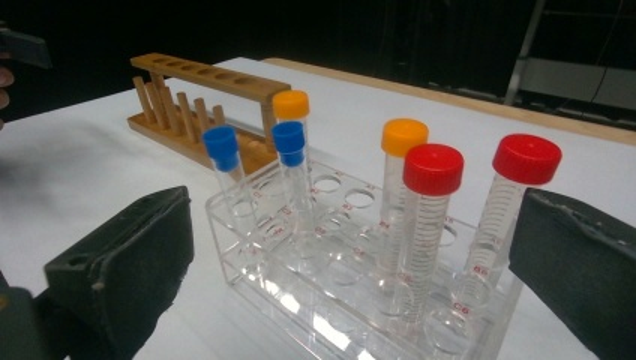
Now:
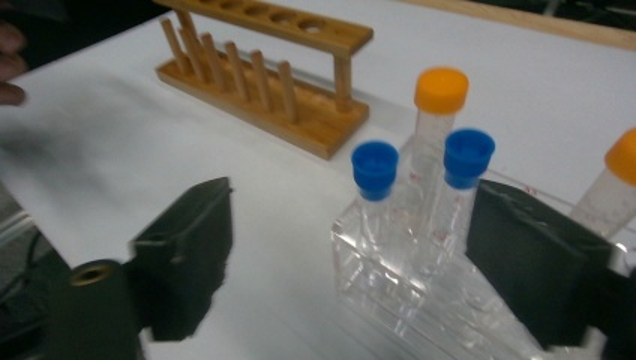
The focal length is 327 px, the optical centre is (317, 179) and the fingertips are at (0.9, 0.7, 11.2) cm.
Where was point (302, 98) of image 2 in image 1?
[242, 142]
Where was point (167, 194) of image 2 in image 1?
[108, 210]
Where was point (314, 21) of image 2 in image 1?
[247, 79]
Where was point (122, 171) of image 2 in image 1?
[71, 192]
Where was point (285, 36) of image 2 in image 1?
[225, 89]
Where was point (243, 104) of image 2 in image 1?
[192, 145]
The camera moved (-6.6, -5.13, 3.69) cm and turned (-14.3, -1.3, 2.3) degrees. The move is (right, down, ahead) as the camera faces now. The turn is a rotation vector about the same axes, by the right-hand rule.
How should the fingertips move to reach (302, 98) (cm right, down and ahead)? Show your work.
Match in image 1: (242, 142)
Lens distortion: small
Corrected for the turn = (242, 142) rotated by (14.3, 1.3, -2.3) degrees = (242, 59)
Disparity in x = 242 - 302 = -60 px
Pixels from centre = 242 - 317 = -75 px
Depth = (focal length * move right - pixels from centre * move ahead) / disparity = (327 * (-6.6) - (-75) * 3.69) / (-60) = (-2158.2 - (-276.75)) / (-60) = -1881.45 / (-60) = 31.4 cm
Right of the camera = (x - centre x) * depth / focal length = (302 - 317) * 31.4 / 327 = -1.4 cm
Down from the camera = (y - centre y) * depth / focal length = (98 - 179) * 31.4 / 327 = -7.8 cm
From the fingertips = (right, down, depth) - fingertips = (-1.4, -7.8, 31.4) - (0.9, 0.7, 11.2) = (-2.3, -8.5, 20.2) cm
If I closed now, would that point be between the fingertips? no
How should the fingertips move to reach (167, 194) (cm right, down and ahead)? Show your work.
Match in image 1: (108, 210)
Lens distortion: small
Corrected for the turn = (108, 210) rotated by (14.3, 1.3, -2.3) degrees = (117, 136)
Disparity in y = 136 - 194 = -58 px
Pixels from centre = 136 - 179 = -43 px
Depth = (focal length * move down - pixels from centre * move ahead) / disparity = (327 * (-5.13) - (-43) * 3.69) / (-58) = (-1677.51 - (-158.67)) / (-58) = -1518.84 / (-58) = 26.2 cm
Right of the camera = (x - centre x) * depth / focal length = (167 - 317) * 26.2 / 327 = -12.0 cm
Down from the camera = (y - centre y) * depth / focal length = (194 - 179) * 26.2 / 327 = 1.2 cm
From the fingertips = (right, down, depth) - fingertips = (-12.0, 1.2, 26.2) - (0.9, 0.7, 11.2) = (-12.9, 0.5, 15.0) cm
If I closed now, would that point be between the fingertips? no
